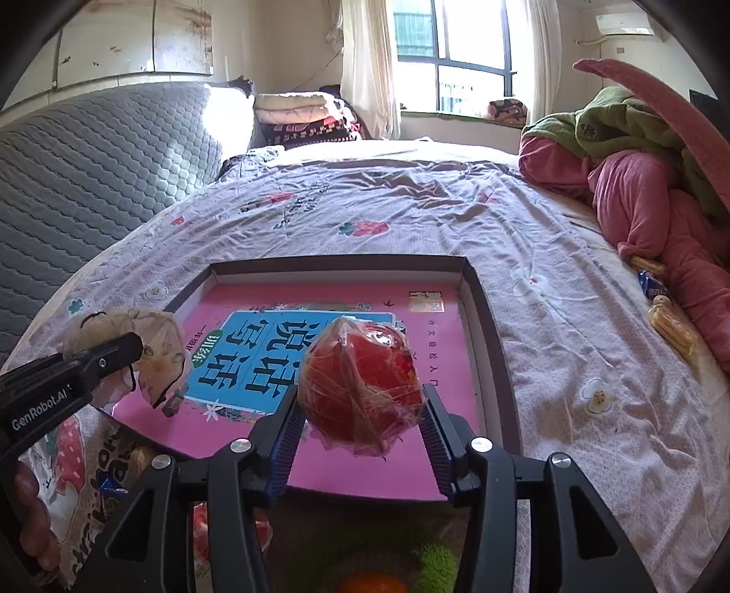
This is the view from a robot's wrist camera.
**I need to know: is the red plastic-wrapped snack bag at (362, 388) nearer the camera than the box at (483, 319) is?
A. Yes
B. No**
A

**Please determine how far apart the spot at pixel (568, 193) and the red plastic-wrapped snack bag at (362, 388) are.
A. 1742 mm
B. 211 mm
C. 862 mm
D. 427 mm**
C

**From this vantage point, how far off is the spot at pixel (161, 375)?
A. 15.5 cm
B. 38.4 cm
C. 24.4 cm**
A

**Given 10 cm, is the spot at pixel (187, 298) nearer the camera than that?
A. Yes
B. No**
B

